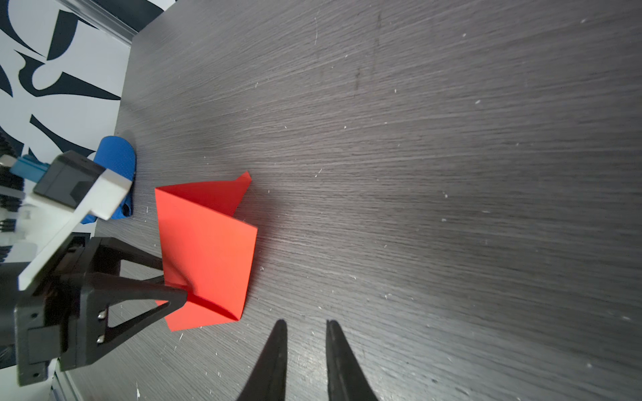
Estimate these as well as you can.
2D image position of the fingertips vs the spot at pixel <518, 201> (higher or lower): Lower.
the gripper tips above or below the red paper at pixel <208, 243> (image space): Below.
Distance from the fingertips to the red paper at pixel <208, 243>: 13.7 cm.
